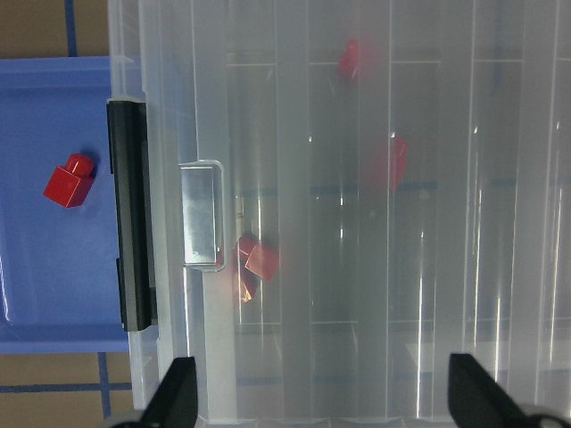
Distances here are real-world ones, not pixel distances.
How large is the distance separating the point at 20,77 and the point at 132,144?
0.245 m

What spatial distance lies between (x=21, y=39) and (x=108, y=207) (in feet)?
0.691

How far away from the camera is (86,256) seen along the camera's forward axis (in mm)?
493

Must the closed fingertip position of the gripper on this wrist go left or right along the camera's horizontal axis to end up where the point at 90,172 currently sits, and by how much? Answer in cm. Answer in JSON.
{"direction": "left", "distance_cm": 23.8}

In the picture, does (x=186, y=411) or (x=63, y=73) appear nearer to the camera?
(x=186, y=411)

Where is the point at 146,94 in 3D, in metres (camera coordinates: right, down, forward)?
(-0.104, -0.090, 0.306)

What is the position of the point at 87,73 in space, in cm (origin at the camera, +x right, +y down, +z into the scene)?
(-21.6, -15.4, 44.6)

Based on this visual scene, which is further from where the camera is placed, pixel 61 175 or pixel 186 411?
pixel 61 175

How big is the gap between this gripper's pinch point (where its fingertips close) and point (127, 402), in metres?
0.454

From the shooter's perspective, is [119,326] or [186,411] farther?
[119,326]

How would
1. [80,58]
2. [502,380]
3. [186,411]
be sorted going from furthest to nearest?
1. [80,58]
2. [502,380]
3. [186,411]

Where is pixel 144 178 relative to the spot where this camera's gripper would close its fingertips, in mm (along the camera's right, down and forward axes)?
(-122, -86, 155)

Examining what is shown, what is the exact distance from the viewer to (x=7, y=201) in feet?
1.592

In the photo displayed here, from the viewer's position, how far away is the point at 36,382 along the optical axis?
0.514 meters

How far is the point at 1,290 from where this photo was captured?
1.626 feet

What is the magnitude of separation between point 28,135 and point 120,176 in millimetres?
250

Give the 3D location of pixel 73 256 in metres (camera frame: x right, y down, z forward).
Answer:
(-0.256, 0.049, 0.493)

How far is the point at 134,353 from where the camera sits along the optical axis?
0.330 m

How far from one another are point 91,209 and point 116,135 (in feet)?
0.708

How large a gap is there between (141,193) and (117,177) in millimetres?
20

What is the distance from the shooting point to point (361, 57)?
30.2 centimetres

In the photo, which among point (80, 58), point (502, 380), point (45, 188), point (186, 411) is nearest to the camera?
point (186, 411)

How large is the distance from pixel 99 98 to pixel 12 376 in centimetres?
36.2

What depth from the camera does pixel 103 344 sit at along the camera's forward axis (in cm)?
48.5

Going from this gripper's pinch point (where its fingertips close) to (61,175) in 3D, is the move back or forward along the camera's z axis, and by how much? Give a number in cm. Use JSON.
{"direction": "forward", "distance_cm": 29.2}

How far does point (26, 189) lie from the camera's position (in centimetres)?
48.4

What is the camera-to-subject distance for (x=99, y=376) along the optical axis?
1.685 ft
